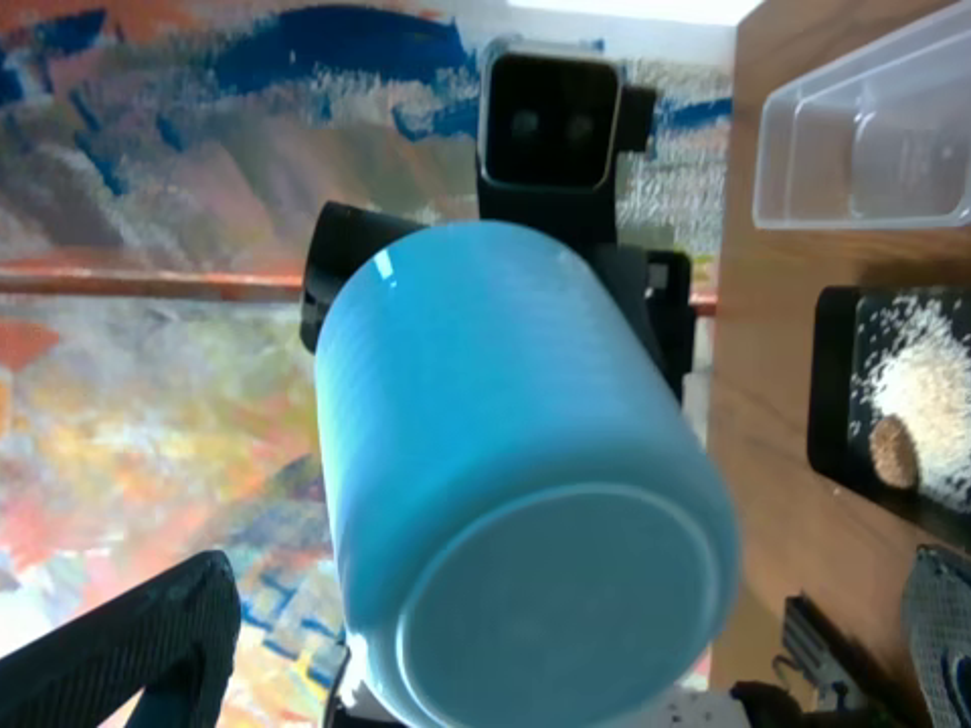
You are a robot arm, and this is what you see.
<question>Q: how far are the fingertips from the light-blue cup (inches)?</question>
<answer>0.8 in.</answer>
